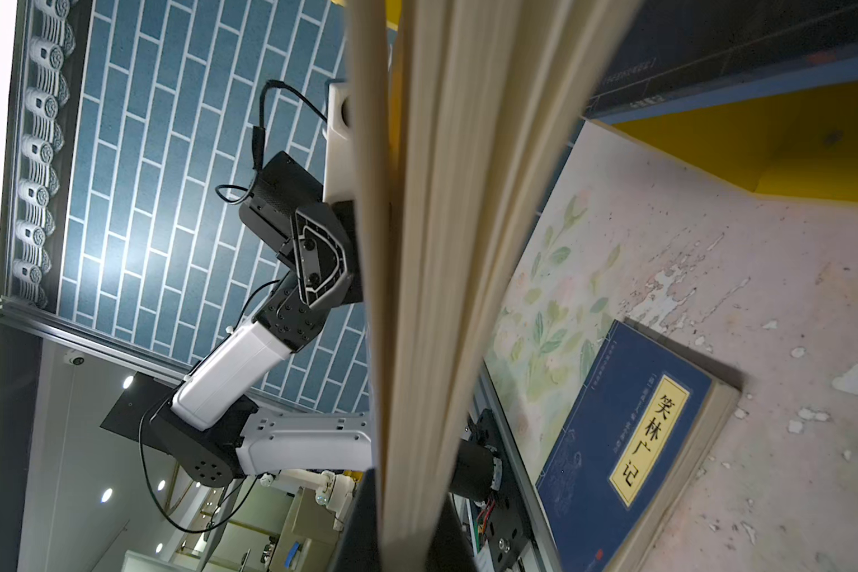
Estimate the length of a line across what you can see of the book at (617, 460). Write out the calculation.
Actual size ≈ 18.7 cm
Edge pixels: (560, 559), (679, 356)
Size in the image = √((679 - 560)² + (559 - 356)²) = 235 px
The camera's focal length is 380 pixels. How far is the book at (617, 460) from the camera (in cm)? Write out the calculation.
Distance from the camera = focal length · actual size / size in the image = 380 · 18.7 / 235 = 30.2 cm
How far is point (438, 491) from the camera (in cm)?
6.2
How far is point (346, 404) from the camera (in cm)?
82.1
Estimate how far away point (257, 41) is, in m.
0.631
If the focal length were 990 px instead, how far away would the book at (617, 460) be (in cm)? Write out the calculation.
Distance from the camera = focal length · actual size / size in the image = 990 · 18.7 / 235 = 78.8 cm
